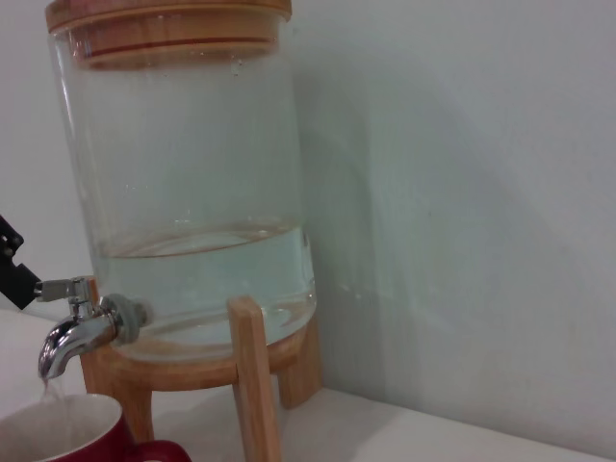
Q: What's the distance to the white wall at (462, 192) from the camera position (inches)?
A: 16.5
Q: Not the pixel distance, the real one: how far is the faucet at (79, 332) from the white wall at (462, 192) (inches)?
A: 10.6
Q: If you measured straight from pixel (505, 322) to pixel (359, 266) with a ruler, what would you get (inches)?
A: 4.9
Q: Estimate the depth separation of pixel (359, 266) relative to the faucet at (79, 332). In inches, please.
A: 5.6
